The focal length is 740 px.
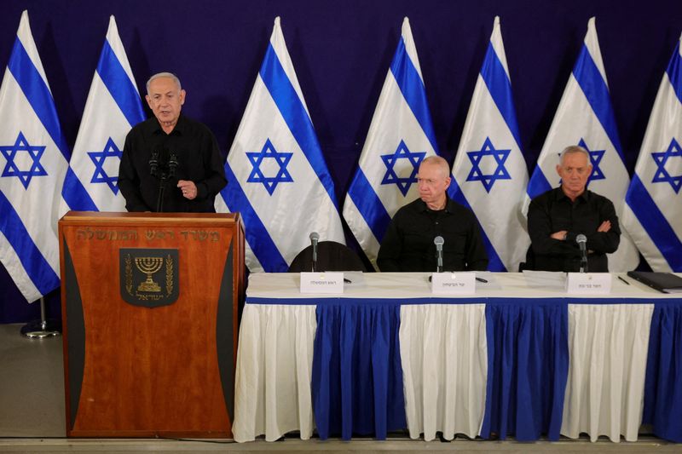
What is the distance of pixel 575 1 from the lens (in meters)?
5.13

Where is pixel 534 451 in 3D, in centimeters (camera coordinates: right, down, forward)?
(89, 104, 341)

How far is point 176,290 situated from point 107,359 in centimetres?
46

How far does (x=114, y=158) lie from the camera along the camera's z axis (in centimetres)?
479

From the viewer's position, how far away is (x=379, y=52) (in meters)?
5.11

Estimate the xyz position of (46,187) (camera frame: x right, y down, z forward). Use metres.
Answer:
(-1.93, -0.26, 4.86)

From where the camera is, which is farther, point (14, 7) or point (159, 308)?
point (14, 7)

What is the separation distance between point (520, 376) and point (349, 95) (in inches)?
98.5

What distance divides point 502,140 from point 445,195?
2.93ft

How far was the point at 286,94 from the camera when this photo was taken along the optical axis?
4.86 meters

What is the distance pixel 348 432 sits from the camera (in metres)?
3.41

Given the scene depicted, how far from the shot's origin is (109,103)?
187 inches

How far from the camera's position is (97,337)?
3.34 meters

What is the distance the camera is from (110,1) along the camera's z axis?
16.1ft

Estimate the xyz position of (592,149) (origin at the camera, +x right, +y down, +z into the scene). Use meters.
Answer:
(1.71, -0.53, 5.03)

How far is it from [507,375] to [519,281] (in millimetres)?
491

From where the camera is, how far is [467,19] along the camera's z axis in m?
5.12

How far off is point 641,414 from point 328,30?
311 cm

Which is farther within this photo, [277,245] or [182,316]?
[277,245]

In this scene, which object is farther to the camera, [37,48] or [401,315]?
[37,48]

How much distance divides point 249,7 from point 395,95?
1.16m
